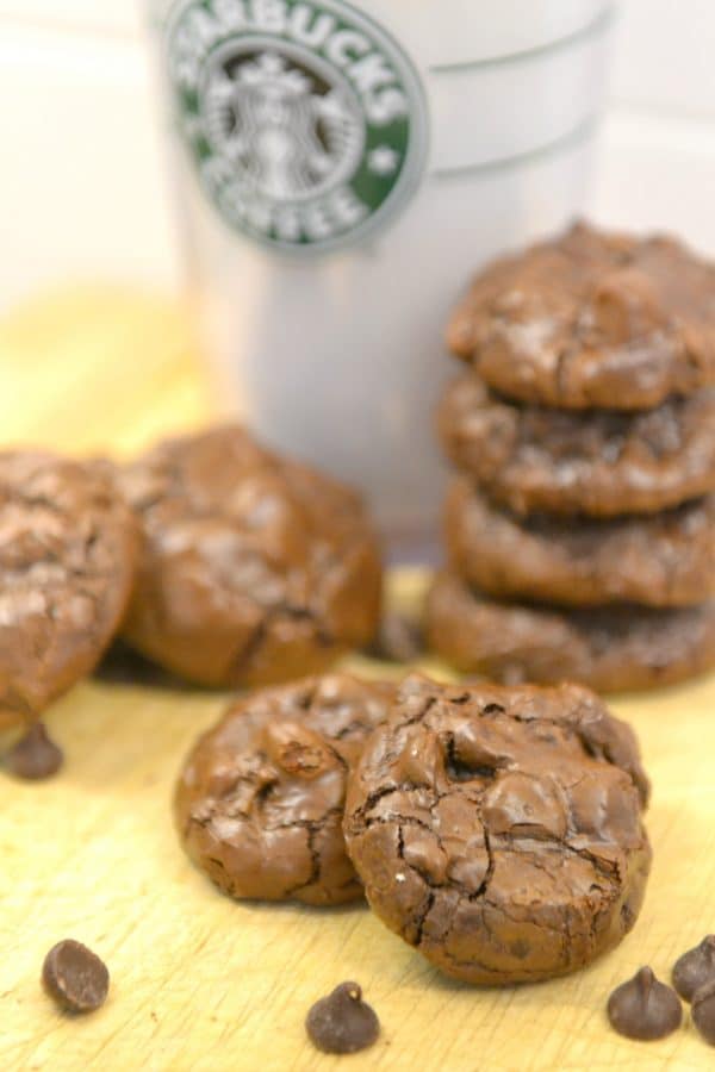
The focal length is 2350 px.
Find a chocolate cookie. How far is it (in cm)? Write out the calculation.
Position in the image: (502, 829)
Edge pixels: (392, 708), (611, 946)
Apparent size = √((611 - 392)² + (946 - 708)²) = 323 px
True size ≈ 5.1 cm
Distance from the camera = focal length · true size / apparent size = 2350 · 5.1 / 323 = 37.1 cm
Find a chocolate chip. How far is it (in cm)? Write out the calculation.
Position in the image: (75, 977)
Edge pixels: (54, 946), (97, 1008)
Apparent size = √((97 - 54)² + (1008 - 946)²) = 75 px
True size ≈ 1.2 cm
Distance from the camera = focal length · true size / apparent size = 2350 · 1.2 / 75 = 37.6 cm
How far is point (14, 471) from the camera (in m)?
0.429
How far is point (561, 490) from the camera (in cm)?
41.8
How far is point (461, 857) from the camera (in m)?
0.362
